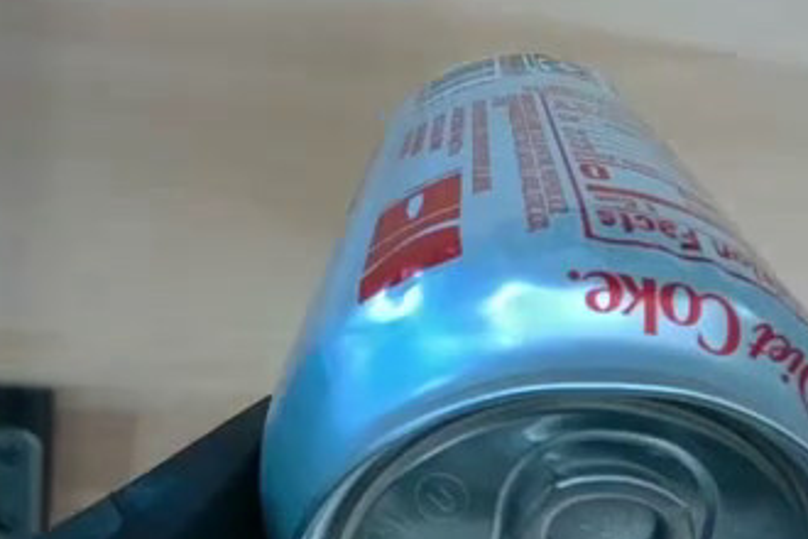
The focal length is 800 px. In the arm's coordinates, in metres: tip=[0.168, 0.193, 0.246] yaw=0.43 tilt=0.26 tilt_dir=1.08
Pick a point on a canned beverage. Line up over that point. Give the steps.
Canned beverage: pixel (569, 530)
Where the gripper would land: (543, 432)
Error right in the image ≈ -0.008 m (measured in the arm's xy plane; from this camera angle, the point appears right of the landing spot)
Error up in the image ≈ 0.004 m
Image right, in the arm's axes = (cos(yaw), sin(yaw)) = (cos(0.43), sin(0.43)) = (0.909, 0.417)
Image up, in the arm's axes = (-sin(yaw), cos(yaw)) = (-0.417, 0.909)
Move = error right · image right + error up · image up = -0.008 · (0.909, 0.417) + 0.004 · (-0.417, 0.909) = (-0.009, 0.000) m
New position = tip + move = (0.168, 0.193) + (-0.009, 0.000) = (0.159, 0.193) m
Length of the move = √((-0.009)² + 0.000²) = 0.009 m
Lined up before the move (within 0.02 m)? 0.009 < 0.02, so yes
